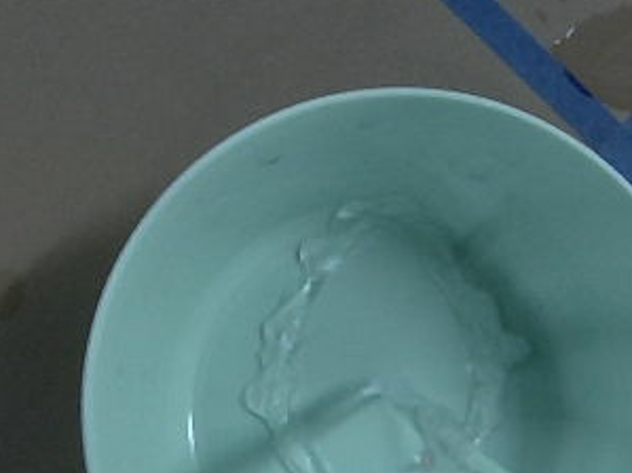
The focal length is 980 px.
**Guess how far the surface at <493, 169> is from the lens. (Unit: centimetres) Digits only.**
20.2

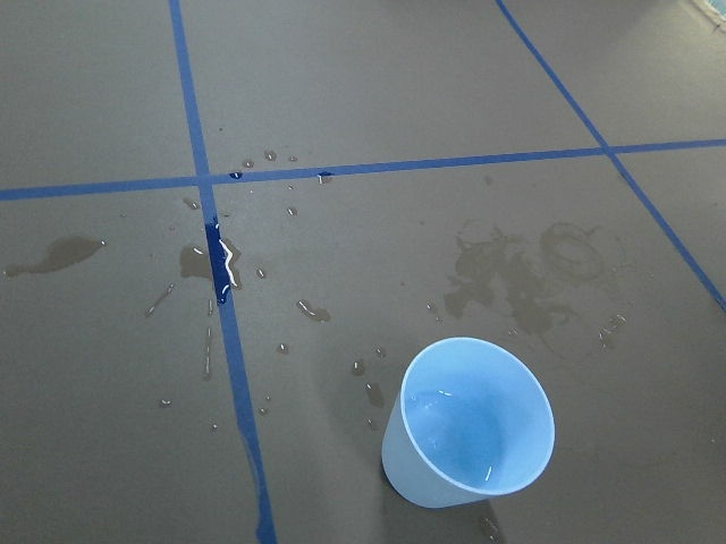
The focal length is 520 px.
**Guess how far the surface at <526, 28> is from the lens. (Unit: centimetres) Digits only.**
64.3

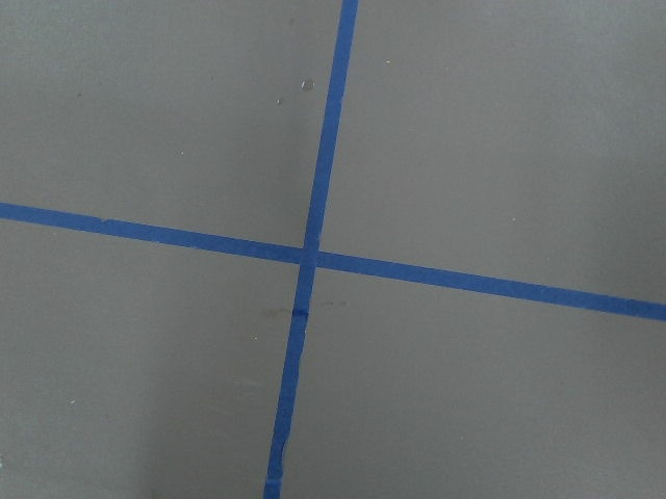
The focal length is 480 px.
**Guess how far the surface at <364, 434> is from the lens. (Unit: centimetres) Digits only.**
29.2

